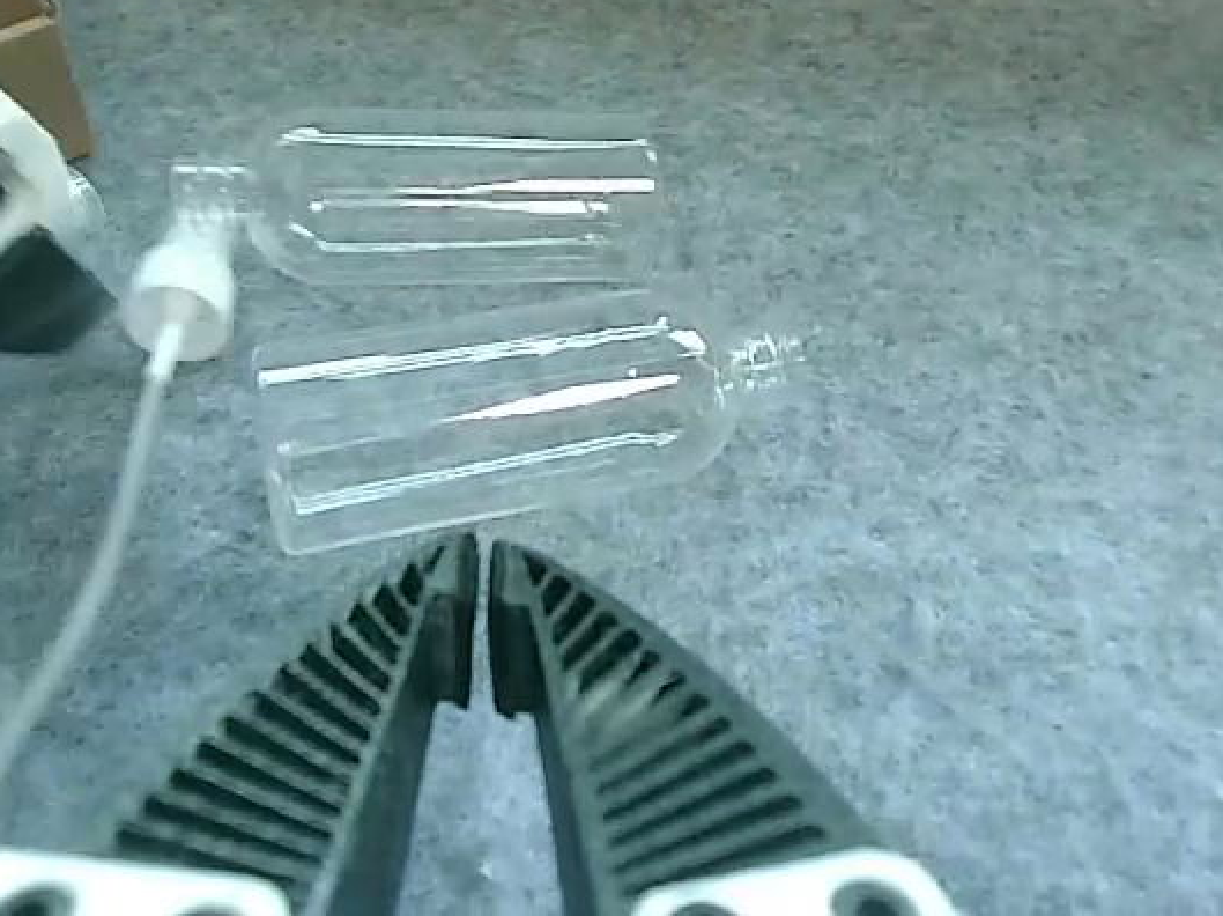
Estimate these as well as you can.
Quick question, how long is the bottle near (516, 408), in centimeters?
12.1 centimeters

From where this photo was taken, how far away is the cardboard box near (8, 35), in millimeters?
254 millimeters

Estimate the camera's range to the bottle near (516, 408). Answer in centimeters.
23.8 centimeters

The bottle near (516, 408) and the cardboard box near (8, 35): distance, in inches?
6.1 inches

